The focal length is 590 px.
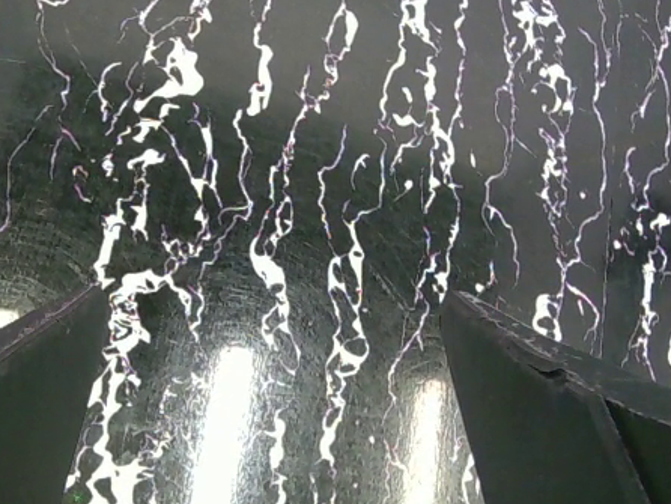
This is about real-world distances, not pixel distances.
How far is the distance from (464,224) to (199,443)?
0.237 meters

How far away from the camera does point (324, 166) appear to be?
39.9cm

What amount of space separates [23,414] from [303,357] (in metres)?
0.283

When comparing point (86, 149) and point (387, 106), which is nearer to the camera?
point (86, 149)

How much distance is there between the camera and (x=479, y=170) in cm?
44.7

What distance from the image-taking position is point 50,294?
324 mm

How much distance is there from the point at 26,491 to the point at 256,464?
0.887ft

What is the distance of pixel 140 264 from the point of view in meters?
0.345

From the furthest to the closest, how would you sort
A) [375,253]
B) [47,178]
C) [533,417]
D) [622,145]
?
[622,145], [375,253], [47,178], [533,417]

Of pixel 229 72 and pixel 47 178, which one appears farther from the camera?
pixel 229 72

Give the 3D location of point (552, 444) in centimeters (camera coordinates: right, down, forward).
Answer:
(3.4, 3.0, 9.6)

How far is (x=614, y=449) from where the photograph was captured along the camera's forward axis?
0.079 meters

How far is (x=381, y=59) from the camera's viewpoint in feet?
1.405

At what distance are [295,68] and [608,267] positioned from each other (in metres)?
0.290

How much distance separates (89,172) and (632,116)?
440mm

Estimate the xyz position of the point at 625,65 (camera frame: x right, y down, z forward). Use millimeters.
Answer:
(248, -161, 520)

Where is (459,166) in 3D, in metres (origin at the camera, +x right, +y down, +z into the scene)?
(0.091, -0.064, 0.441)

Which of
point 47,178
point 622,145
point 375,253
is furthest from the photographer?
point 622,145

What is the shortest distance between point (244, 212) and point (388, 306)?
0.117 metres

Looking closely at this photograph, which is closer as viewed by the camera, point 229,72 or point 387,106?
point 229,72

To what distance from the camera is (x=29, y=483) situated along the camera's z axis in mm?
102

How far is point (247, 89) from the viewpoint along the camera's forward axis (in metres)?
0.386

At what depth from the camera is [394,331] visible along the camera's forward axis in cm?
40.4
